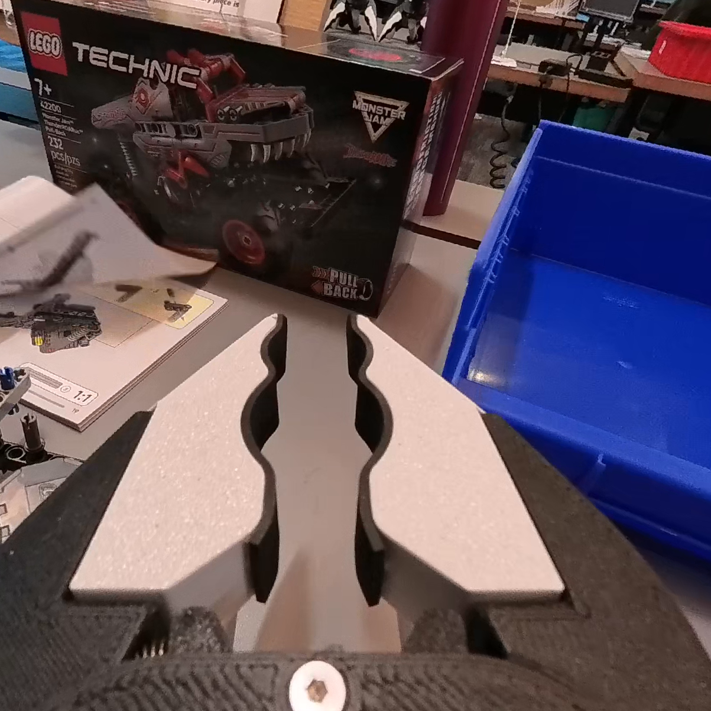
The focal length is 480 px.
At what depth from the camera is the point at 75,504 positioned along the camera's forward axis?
7.1 cm

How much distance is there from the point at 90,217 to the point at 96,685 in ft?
0.806

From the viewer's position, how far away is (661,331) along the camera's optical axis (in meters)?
0.363

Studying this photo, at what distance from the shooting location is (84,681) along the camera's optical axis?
0.156 ft

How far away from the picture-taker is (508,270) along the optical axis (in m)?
0.400

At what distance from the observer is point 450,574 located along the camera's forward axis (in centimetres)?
6.6

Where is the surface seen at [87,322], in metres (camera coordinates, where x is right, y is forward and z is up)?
(-0.156, 0.264, 0.019)

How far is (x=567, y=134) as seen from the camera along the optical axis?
377 mm

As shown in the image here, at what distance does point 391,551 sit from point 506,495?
0.071 feet

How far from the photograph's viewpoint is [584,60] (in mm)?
1496

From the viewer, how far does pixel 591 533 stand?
7.3 centimetres

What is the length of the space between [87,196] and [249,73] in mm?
109

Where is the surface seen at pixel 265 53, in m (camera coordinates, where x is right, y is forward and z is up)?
(-0.048, 0.249, 0.158)

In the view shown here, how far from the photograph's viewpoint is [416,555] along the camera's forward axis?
0.222 feet

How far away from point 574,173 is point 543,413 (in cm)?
27.0

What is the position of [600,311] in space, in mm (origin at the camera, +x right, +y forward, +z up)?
(180, 372, 32)
